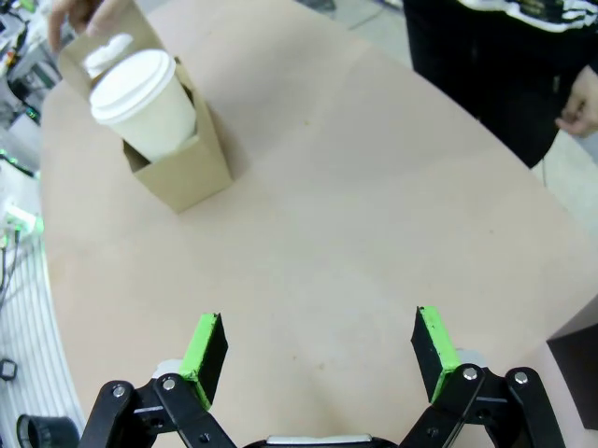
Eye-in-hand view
Taking depth into account, what's the distance between the point at (340,196) and the point at (102,148)?
A) 69 centimetres
B) 41 centimetres
B)

depth of the point at (235,234)
A) 81 centimetres
B) 37 centimetres
B)

Looking at this photo, what's the depth of the point at (340,196)?
A) 21 centimetres
B) 36 centimetres
C) 7 centimetres
D) 12 centimetres
B)

which one closer to camera, the point at (120,227) or the point at (39,301)?
A) the point at (39,301)
B) the point at (120,227)
B)

Give me the range from the camera to the point at (102,148).
A) 50 centimetres
B) 29 centimetres
C) 144 centimetres
D) 85 centimetres
A)

Judging from the image, how far is the point at (235,234) from the point at (120,227)?
A) 10 centimetres
B) 18 centimetres
B)

